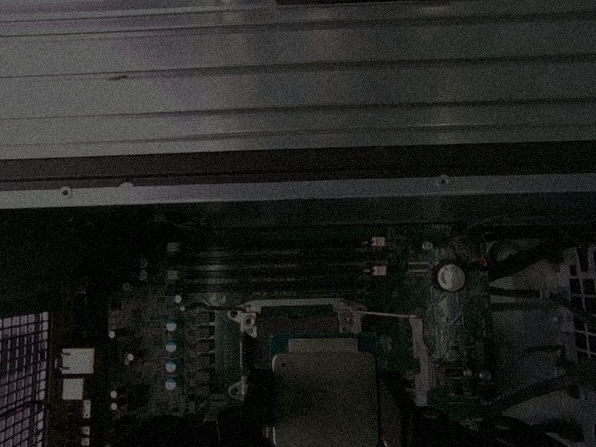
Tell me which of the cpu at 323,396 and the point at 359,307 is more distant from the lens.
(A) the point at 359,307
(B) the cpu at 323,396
A
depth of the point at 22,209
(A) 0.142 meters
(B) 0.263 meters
A
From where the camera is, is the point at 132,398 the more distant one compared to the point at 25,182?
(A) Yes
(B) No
A
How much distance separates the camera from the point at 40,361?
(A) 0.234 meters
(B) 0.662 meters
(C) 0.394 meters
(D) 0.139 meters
A
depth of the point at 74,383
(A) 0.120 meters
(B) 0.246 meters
B
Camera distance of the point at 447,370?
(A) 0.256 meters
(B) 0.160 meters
A
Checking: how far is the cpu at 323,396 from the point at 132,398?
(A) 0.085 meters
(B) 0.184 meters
B
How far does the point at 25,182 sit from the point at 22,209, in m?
0.013 meters
